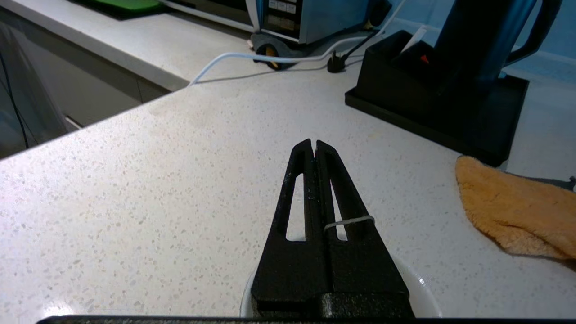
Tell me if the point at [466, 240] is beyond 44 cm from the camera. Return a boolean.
False
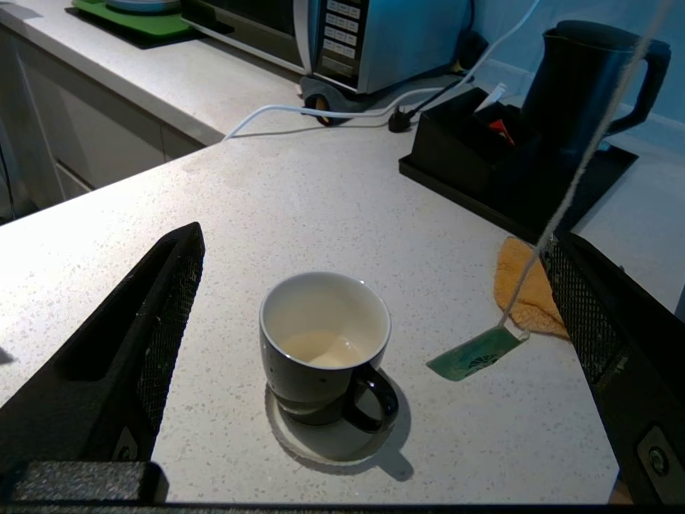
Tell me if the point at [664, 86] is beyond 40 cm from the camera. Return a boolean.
True
